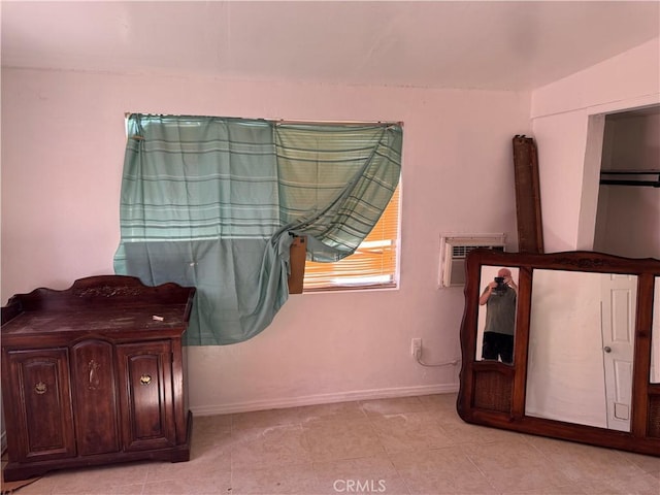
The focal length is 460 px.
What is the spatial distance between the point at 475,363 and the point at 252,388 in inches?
57.2

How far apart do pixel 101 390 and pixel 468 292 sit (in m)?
2.16

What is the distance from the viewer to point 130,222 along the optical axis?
269cm

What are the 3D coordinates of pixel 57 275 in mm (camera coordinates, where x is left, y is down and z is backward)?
(1588, 165, -2662)

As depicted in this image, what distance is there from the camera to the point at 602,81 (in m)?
2.53

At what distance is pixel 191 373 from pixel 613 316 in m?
2.56

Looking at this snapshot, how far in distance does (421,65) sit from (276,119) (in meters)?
0.91

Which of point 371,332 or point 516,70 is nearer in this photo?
point 516,70

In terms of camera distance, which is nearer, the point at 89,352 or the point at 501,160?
the point at 89,352

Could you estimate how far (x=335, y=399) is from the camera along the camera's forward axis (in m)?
3.16

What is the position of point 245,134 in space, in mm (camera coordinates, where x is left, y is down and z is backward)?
(513, -689, -2789)

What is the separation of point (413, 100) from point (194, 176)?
1.48 m

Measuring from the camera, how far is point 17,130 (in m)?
2.52

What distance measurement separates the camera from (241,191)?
2.81 metres

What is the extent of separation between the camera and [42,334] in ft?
7.22

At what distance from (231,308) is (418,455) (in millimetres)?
1384

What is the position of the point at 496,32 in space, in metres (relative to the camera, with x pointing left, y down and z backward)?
(-0.74, -0.96, -2.04)

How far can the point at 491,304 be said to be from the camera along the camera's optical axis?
2.84 metres

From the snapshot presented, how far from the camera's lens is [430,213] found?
3.12m

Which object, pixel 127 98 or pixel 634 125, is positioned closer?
pixel 127 98

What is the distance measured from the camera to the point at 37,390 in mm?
2260
